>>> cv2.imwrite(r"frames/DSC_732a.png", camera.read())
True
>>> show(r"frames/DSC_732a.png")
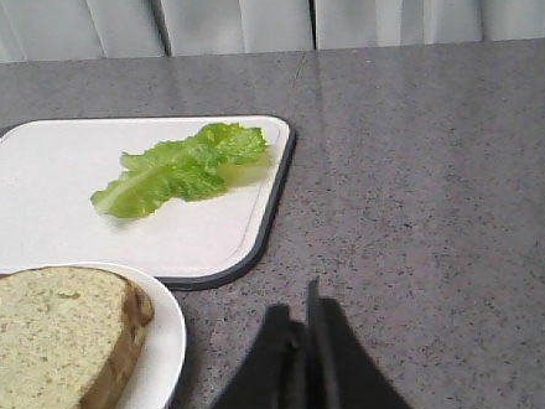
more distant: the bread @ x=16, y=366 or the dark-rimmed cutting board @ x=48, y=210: dark-rimmed cutting board
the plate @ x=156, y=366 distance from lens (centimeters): 35.7
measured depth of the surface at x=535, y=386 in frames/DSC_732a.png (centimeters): 32.8
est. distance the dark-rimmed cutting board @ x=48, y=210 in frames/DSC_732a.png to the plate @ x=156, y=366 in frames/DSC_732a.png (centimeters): 22.0
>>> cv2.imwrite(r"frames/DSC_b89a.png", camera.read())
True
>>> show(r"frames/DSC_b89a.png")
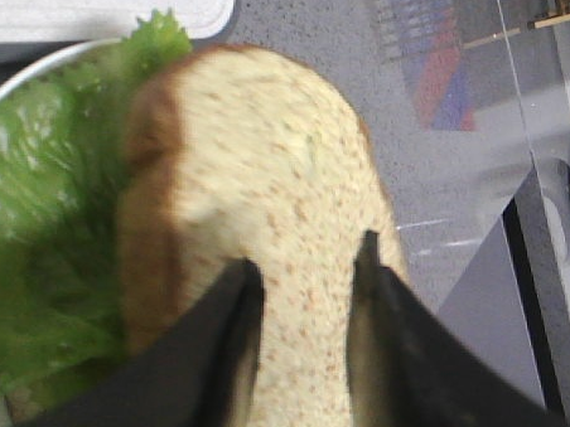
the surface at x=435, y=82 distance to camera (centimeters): 53.8
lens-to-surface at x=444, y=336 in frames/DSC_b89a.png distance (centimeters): 9.3
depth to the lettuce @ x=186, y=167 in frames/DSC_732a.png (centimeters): 51.7
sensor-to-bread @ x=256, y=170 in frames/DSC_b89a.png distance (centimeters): 16.8
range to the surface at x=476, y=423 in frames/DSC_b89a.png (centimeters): 6.9
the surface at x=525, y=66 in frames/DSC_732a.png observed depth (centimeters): 64.8
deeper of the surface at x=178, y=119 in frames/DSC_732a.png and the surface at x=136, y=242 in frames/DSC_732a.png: surface at x=178, y=119 in frames/DSC_732a.png
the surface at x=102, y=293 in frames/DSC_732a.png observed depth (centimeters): 37.2
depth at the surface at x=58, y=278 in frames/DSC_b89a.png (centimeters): 15.3
